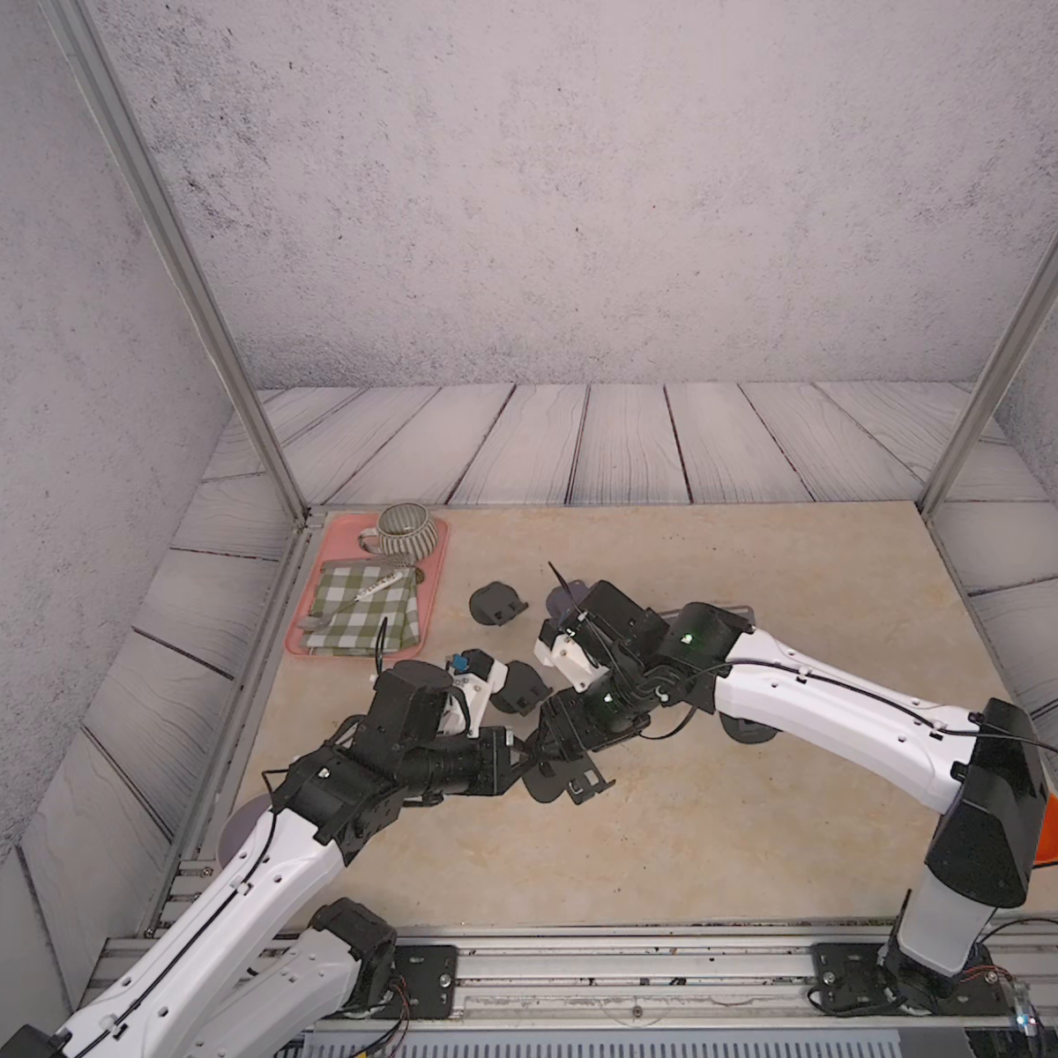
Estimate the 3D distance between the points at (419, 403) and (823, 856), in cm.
89.4
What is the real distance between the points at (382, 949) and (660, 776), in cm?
40.6
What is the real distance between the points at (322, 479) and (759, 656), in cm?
95.1
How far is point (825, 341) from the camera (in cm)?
102.5
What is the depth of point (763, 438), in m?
1.165
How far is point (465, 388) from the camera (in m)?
1.087
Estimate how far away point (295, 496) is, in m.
1.234
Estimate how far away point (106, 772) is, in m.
0.765
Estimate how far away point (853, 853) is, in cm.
83.8
